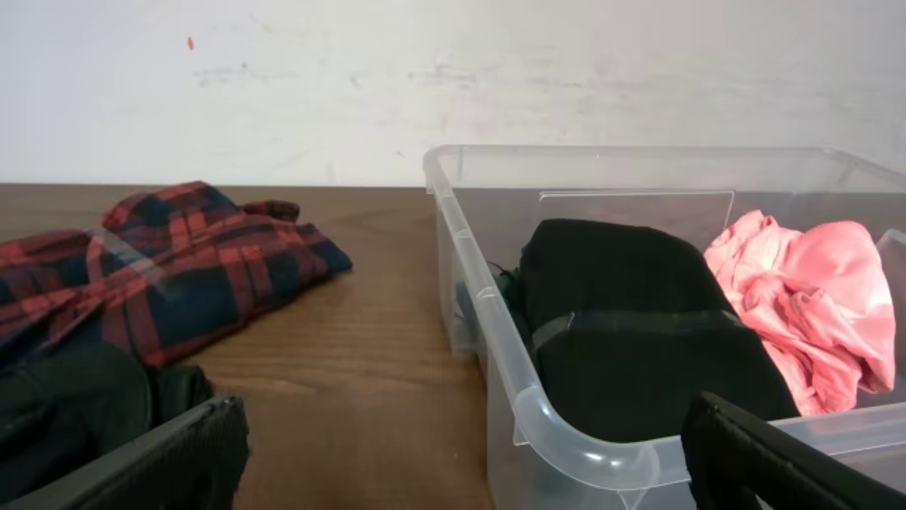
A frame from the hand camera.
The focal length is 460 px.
Input: If I wanted my jaws lined up with the black garment @ (636, 333), how far would I slide sideways?
A: right by 3.9 inches B: left by 3.9 inches
Output: A
Input: What is the projected distance from the fingertips to the pink garment @ (813, 306) along the approach direction?
A: 3.4 inches B: 1.6 inches C: 7.1 inches
Output: C
Input: What is the projected distance from the fingertips to the black garment @ (636, 333) along the approach direction?
A: 5.4 inches B: 10.6 inches C: 20.6 inches
Output: A
Input: To get my fingers lined up with the pink garment @ (813, 306), which way and how far do I move sideways?
A: left by 9.1 inches B: right by 9.1 inches
Output: B
